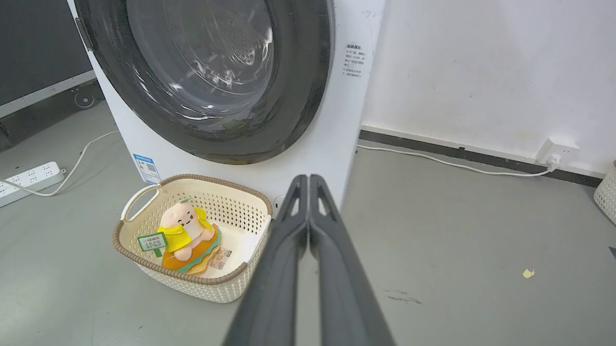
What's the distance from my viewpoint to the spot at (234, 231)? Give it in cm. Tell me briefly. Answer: The range from the camera to the spot at (234, 231) is 68 centimeters.
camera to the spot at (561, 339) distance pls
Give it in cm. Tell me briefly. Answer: The z-distance from the camera to the spot at (561, 339) is 53 centimeters.
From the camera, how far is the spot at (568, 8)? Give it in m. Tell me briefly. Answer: The spot at (568, 8) is at a depth of 0.68 meters.
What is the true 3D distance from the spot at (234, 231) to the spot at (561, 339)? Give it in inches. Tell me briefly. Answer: Measured point to point, the spot at (234, 231) and the spot at (561, 339) are 32 inches apart.
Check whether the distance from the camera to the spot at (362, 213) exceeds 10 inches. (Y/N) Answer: Y.
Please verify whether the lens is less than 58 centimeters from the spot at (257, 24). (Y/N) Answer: Y.
